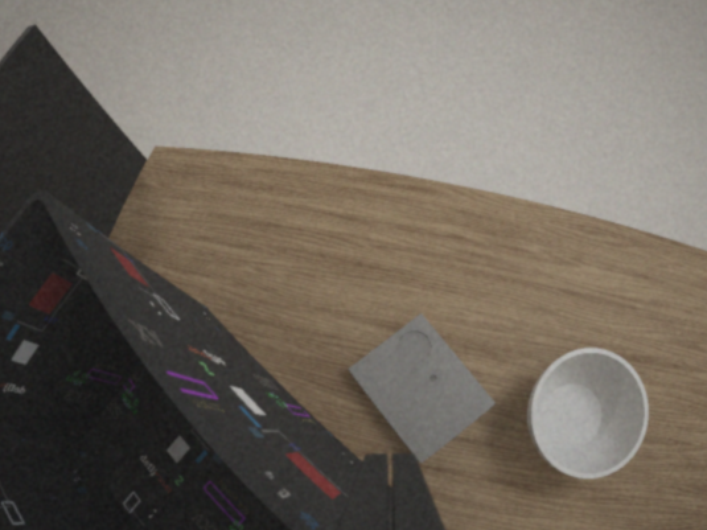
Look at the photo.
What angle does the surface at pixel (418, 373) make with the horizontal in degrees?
0
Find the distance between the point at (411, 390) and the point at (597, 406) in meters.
0.19
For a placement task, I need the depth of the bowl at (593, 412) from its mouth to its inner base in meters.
0.05
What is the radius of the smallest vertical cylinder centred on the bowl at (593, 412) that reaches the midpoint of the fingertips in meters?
0.16
